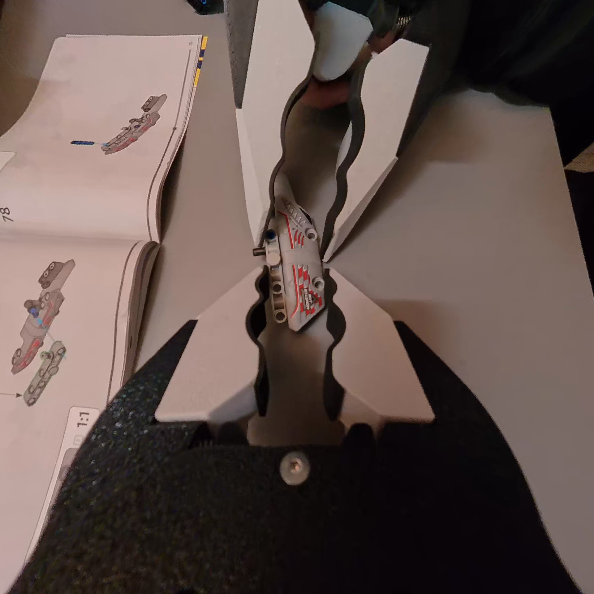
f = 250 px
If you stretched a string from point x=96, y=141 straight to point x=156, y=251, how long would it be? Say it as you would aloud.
one hundred one millimetres
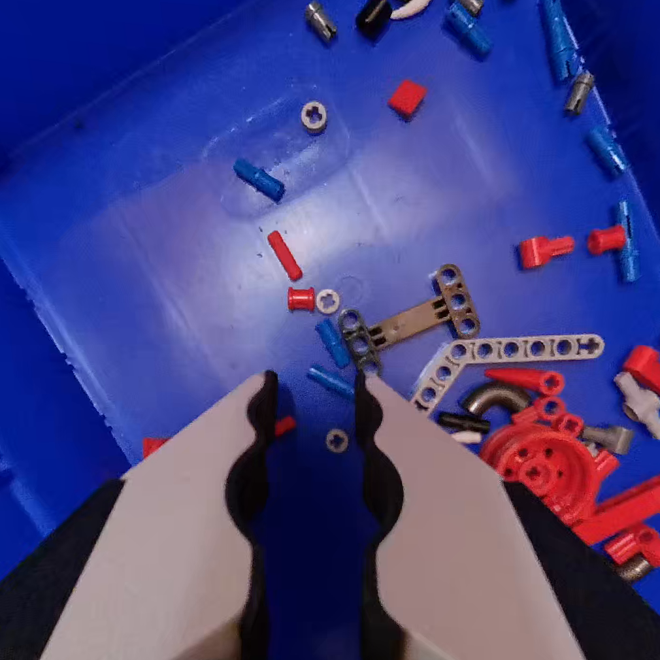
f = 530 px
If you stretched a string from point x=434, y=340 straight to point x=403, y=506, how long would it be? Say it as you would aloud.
ninety-four millimetres
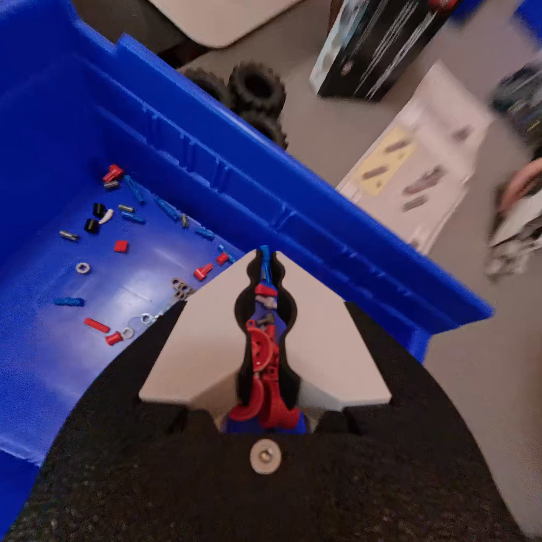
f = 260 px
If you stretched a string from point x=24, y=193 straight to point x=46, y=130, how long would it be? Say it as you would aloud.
thirty-nine millimetres
